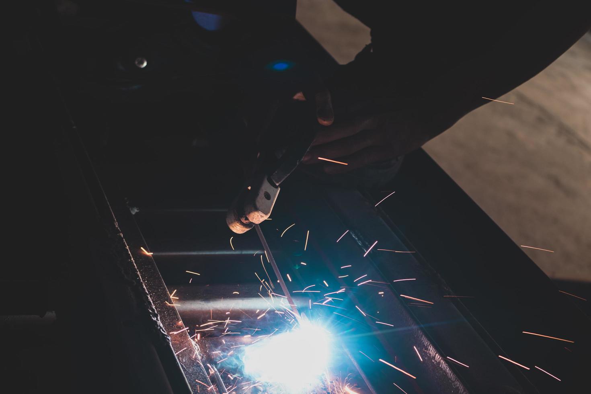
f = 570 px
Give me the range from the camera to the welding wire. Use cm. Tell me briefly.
Looking through the camera, the welding wire is about 65.9 cm away.
